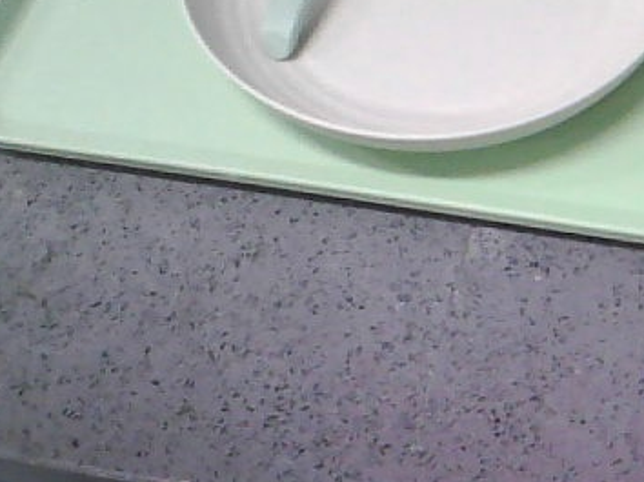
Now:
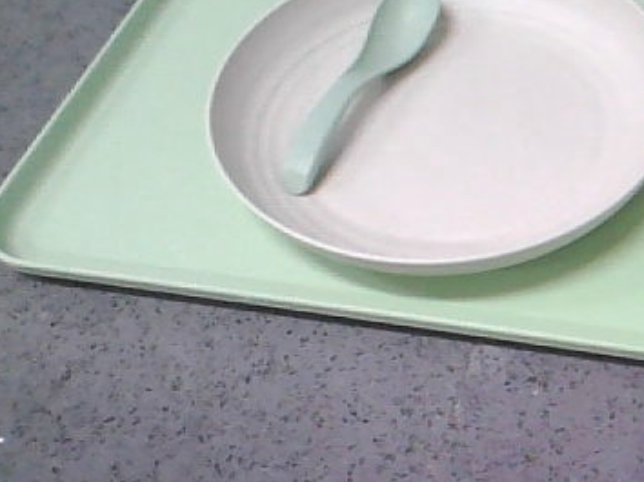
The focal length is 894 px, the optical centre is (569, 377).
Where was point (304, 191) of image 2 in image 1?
[287, 57]
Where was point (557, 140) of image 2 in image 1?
out of view
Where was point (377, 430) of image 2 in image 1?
[374, 317]
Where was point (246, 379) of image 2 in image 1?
[235, 262]
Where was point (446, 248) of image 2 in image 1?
[442, 120]
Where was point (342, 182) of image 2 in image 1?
[327, 46]
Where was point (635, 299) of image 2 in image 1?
[643, 177]
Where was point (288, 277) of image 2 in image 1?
[274, 152]
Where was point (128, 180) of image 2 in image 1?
[98, 44]
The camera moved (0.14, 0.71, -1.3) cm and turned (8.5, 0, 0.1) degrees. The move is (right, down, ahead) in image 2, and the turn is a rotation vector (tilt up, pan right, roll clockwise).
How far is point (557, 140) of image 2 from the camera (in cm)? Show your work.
Match in image 1: out of view, so can't triangulate
Depth ≈ 45.0 cm
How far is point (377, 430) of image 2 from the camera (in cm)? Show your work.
Match in image 1: (374, 317)
Lens distortion: small
With the camera's turn undone = (374, 317) rotated by (-8.5, 0, -0.1) degrees = (374, 450)
Shift in y = 450 − 430 = 20 px
Pixels from centre = 450 − 377 = 73 px
Depth = (focal length × move down − pixels from centre × move ahead) / shift = (894 × 0.71 − 73 × (-1.3)) / 20 = (634.74 − (-94.9)) / 20 = 729.64 / 20 = 36.5 cm
